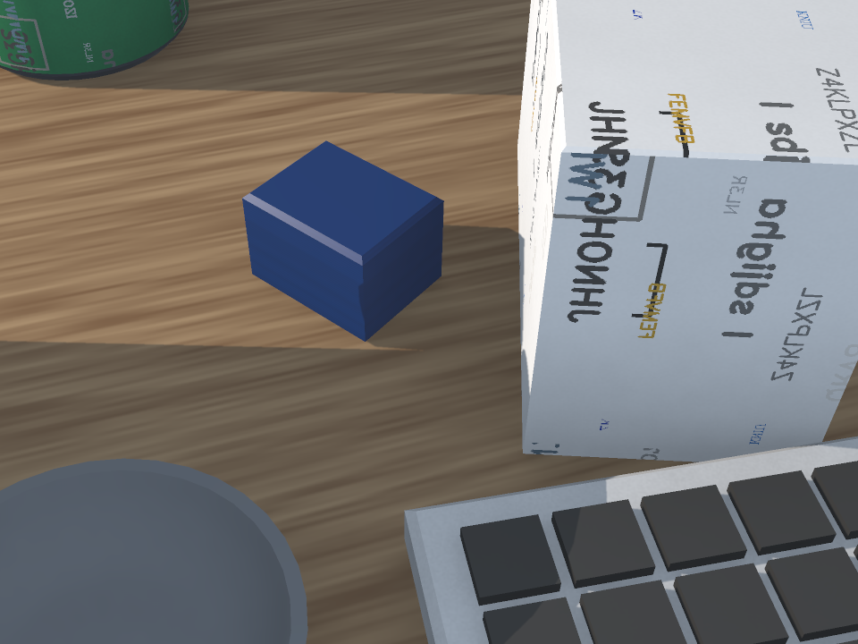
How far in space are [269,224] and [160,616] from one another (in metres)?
0.10

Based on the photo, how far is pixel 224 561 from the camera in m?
0.22

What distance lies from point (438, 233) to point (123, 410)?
3.48 inches

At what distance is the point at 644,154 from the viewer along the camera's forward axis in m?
0.19

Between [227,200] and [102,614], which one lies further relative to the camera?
[227,200]

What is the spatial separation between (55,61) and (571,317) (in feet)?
0.69

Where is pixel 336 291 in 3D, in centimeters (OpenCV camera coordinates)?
(-2.3, -0.8, 26.8)

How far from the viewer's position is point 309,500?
24.1 centimetres

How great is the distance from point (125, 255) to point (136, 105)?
0.07 m

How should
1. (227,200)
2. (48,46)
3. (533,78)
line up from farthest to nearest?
(48,46) > (227,200) > (533,78)

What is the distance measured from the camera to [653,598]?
0.21m

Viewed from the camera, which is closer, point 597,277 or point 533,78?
point 597,277

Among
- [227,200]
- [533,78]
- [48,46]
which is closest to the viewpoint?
[533,78]

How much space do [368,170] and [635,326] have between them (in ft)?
0.30

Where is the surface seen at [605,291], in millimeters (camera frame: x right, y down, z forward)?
(34, -6, 213)

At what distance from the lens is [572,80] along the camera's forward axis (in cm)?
20.4

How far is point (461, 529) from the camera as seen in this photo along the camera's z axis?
0.710 ft

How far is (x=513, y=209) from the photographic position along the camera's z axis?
1.027 ft

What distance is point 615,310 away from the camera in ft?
0.71

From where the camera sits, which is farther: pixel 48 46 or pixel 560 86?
pixel 48 46

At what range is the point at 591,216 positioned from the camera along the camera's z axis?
200 millimetres

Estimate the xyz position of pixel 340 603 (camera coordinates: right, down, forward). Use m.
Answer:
(-0.018, 0.057, 0.223)

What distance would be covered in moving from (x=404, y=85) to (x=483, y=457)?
153 millimetres
